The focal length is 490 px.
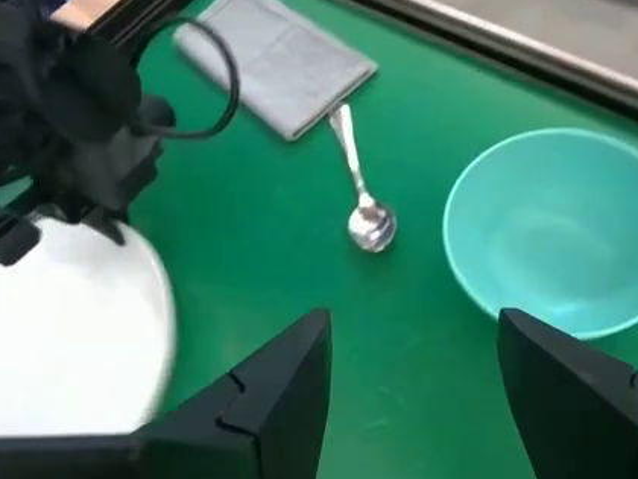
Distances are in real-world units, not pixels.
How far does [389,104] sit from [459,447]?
302mm

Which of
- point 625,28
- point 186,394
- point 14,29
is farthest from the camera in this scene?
point 625,28

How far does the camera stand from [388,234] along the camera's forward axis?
395 mm

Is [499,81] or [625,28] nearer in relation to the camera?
[499,81]

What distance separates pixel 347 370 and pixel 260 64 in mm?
320

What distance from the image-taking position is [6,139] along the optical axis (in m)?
0.341

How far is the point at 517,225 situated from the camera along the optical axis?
351mm

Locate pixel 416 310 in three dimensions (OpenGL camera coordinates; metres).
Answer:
(0.076, -0.055, -0.375)

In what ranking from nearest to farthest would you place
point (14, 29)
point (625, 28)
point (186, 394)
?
point (14, 29), point (186, 394), point (625, 28)

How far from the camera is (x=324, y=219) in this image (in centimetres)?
43.0

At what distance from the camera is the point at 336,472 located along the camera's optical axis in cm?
34.4

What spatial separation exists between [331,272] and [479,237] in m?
0.126

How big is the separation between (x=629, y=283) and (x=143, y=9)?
0.565 metres

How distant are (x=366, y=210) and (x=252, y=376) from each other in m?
0.342

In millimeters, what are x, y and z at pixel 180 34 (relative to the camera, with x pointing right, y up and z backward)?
(-150, 225, -569)

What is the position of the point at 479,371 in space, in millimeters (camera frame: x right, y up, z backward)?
(115, -95, -344)

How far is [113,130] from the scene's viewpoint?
1.085ft

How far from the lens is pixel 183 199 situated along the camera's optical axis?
47.8cm

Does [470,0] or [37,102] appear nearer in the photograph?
[37,102]

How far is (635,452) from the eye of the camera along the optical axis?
0.058 m

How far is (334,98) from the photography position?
1.559ft
